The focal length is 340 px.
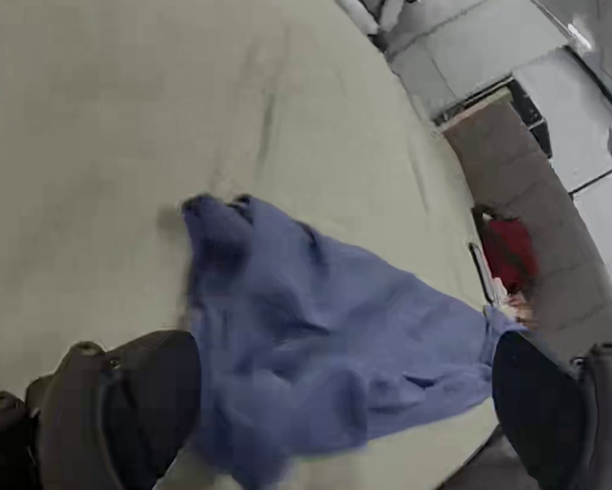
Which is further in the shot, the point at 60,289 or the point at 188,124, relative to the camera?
the point at 188,124

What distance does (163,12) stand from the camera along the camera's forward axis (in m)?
0.20

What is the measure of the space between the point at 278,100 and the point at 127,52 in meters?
0.16

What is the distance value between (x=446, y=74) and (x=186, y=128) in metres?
3.21

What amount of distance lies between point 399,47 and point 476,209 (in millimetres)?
2852

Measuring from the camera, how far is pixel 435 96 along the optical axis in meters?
2.73

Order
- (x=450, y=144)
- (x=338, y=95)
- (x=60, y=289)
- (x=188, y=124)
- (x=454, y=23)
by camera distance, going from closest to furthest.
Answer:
(x=60, y=289) < (x=188, y=124) < (x=338, y=95) < (x=450, y=144) < (x=454, y=23)

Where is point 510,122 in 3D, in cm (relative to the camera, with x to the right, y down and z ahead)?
(83.4, -47.6, 115.0)

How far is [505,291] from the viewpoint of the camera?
0.91 metres

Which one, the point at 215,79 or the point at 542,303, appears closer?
the point at 215,79

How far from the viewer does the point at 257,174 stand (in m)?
0.23

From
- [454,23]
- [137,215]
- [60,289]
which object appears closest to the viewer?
[60,289]

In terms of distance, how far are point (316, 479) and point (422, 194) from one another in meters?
0.55

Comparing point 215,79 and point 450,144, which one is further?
point 450,144

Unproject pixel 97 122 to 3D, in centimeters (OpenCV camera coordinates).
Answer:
(-10.4, -5.4, 14.0)

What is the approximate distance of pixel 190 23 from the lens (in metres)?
0.22

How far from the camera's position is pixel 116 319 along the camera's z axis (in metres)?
0.12

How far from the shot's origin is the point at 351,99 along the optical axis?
49.3cm

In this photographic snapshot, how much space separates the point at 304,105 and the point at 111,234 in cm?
26.6

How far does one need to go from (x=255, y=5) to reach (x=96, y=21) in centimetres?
25.6

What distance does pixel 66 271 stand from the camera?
0.363 ft

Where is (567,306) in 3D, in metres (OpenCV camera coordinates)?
(0.806, 0.235, 0.859)

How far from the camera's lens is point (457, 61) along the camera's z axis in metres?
2.62
